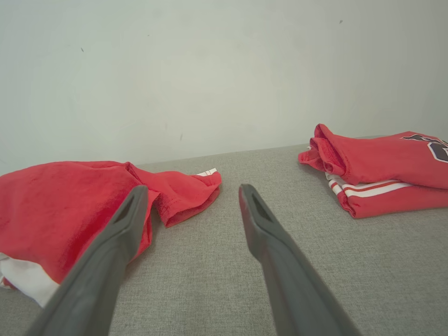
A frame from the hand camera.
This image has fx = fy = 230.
**Question:** In the actual world, the point at (x=200, y=153) is how far from the garment near (x=57, y=205)?
[A] 21 cm
[B] 46 cm
[C] 100 cm
**Answer:** [B]

**Question:** What depth does the camera see the jersey near (x=397, y=172) at?
[A] 16 cm
[B] 28 cm
**Answer:** [B]

**Question:** I want the one farther from the camera, the point at (x=108, y=86) or the garment near (x=57, y=205).
[A] the point at (x=108, y=86)
[B] the garment near (x=57, y=205)
**Answer:** [A]

**Question:** Less than 19 cm between the lens and the point at (x=410, y=161)?
[A] No
[B] Yes
**Answer:** [A]

**Question:** What is the true 3D distance from the point at (x=135, y=323) to the jersey near (x=397, y=172)?
[A] 54 cm
[B] 31 cm
**Answer:** [B]

